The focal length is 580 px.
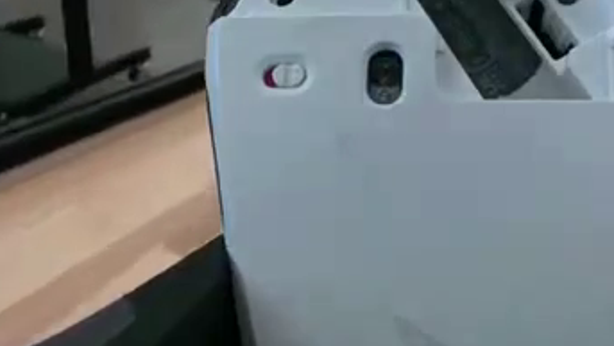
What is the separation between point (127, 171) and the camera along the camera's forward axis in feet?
1.332

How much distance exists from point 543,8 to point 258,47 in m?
0.041

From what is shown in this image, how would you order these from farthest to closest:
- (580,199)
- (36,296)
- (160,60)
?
(160,60) → (36,296) → (580,199)

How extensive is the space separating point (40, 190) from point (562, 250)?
36.7cm

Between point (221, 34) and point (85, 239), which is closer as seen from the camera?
point (221, 34)

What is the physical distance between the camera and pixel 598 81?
7.5 centimetres

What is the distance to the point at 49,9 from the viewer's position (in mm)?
2814

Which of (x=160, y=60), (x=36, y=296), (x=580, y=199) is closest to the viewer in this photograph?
(x=580, y=199)

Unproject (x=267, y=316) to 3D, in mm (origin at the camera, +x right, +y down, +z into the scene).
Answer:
(-5, 20, 82)

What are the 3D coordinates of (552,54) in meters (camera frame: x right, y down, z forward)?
(0.035, -0.017, 0.079)

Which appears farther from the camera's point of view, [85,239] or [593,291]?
[85,239]

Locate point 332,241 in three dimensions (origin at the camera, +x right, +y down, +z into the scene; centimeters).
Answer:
(0.4, 0.9, 7.9)

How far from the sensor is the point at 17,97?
211.2cm

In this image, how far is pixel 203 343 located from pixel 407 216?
0.031 metres

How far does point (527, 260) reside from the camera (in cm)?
7.4

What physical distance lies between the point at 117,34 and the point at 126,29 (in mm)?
96

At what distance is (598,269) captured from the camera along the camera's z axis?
0.238ft

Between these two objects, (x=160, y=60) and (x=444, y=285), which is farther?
(x=160, y=60)

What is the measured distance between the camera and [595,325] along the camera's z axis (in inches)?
2.89

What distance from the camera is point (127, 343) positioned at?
0.217 ft

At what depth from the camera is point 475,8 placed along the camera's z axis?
80 mm

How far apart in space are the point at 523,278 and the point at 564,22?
36 millimetres

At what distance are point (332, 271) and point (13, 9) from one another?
3136mm
